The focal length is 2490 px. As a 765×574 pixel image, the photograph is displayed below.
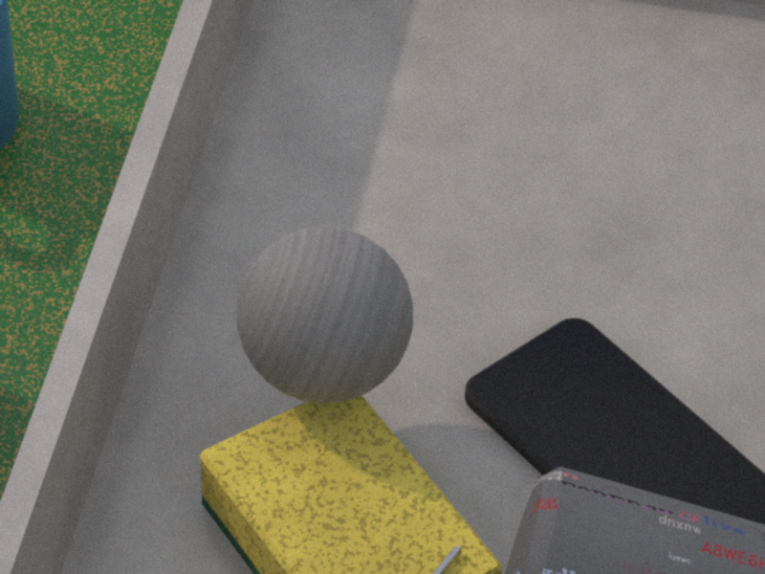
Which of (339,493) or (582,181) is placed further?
(582,181)

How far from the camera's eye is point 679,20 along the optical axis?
4.111ft

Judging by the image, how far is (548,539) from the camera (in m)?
0.908

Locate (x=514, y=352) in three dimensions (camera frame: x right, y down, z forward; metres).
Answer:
(0.058, 0.029, 1.089)

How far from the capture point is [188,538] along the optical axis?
3.365 feet

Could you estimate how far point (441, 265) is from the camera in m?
1.134

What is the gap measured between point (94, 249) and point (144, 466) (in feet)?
0.311

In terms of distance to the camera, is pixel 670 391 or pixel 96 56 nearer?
pixel 670 391

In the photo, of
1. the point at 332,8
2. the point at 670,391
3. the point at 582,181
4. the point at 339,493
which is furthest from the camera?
the point at 332,8

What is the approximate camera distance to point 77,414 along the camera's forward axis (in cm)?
99.6

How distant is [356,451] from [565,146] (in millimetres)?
240

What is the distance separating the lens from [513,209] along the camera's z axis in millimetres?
1159

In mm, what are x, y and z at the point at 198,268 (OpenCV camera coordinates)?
(-84, -8, 1128)

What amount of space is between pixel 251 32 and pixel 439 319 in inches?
8.25

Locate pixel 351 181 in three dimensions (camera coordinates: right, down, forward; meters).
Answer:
(-0.015, -0.050, 1.169)

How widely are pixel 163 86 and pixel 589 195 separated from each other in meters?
0.210

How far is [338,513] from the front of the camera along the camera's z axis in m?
0.994

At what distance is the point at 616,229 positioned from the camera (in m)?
1.153

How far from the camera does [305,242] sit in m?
1.000

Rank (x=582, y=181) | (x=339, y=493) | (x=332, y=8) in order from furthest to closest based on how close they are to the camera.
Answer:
(x=332, y=8) → (x=582, y=181) → (x=339, y=493)

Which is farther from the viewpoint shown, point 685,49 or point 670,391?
point 685,49

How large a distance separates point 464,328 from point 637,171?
13.2 cm

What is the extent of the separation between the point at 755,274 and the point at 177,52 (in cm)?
28.2
